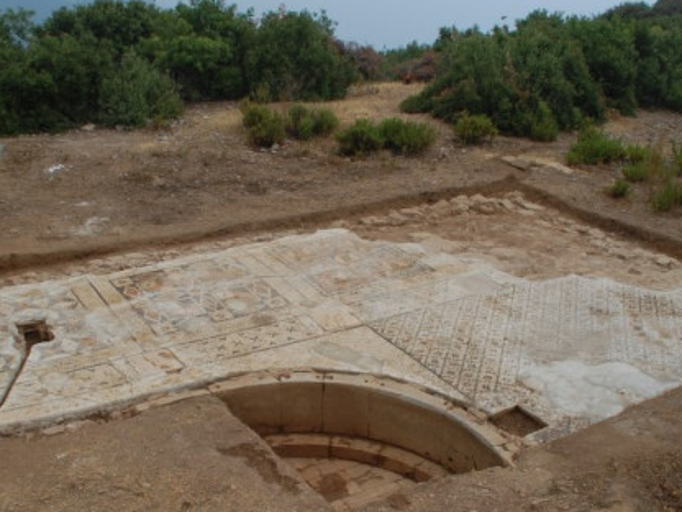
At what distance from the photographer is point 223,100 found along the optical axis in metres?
14.3

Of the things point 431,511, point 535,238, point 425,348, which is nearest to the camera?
point 431,511

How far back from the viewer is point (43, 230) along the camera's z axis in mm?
8047

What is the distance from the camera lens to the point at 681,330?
674 centimetres

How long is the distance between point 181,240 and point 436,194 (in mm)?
3208

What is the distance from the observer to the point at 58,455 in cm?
476

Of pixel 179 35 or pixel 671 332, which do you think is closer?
pixel 671 332

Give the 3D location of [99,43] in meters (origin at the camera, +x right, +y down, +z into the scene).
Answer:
(-4.18, -3.66, 13.91)

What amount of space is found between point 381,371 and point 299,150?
569 centimetres

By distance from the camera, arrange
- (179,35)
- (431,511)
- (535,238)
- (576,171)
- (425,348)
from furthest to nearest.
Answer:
1. (179,35)
2. (576,171)
3. (535,238)
4. (425,348)
5. (431,511)

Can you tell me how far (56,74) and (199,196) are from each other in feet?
14.3

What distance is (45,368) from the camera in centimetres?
561

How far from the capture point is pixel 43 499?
4.37 meters

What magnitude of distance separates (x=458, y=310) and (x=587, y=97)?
8.45 m

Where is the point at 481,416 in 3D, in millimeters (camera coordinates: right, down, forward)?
(955, 1095, 5499)

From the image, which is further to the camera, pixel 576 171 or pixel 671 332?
pixel 576 171

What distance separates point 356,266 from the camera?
24.9ft

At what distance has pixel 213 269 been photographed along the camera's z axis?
7321 mm

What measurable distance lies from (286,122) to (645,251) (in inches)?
212

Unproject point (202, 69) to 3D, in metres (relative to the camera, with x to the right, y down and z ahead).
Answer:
(-2.40, -3.20, 13.97)

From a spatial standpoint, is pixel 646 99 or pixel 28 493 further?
pixel 646 99

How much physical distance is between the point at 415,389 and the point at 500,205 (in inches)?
170

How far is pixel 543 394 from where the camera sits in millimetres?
5758
